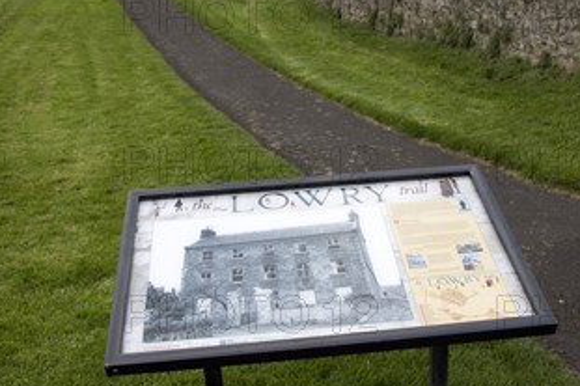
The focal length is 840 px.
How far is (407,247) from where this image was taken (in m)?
3.84

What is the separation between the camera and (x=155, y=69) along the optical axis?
1368cm

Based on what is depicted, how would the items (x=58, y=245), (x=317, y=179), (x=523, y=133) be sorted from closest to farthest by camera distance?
(x=317, y=179) → (x=58, y=245) → (x=523, y=133)

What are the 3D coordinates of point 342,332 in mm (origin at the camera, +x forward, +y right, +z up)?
(3402, 213, -571)

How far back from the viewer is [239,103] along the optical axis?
11554 mm

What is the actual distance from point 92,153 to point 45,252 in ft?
8.99

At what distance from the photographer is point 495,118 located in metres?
9.38

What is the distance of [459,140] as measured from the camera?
8760 millimetres

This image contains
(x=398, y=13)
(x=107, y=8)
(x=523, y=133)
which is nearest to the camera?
(x=523, y=133)

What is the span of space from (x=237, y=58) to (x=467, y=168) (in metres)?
10.5

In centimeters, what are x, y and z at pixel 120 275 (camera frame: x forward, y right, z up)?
(368, -74, -36)

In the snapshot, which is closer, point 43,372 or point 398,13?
point 43,372

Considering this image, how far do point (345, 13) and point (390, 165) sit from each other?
32.0 feet

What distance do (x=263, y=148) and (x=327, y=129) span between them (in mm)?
1103

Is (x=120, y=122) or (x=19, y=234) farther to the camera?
(x=120, y=122)

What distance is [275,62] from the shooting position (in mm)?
13752

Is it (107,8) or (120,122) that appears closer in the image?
(120,122)

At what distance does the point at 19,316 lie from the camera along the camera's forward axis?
577 centimetres

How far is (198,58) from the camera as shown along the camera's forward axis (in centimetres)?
1459

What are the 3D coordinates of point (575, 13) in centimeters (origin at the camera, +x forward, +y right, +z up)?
(1027, 350, 219)

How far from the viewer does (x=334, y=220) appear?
4.03m

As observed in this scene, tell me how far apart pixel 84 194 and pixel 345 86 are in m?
4.81

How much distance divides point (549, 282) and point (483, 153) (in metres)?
2.73
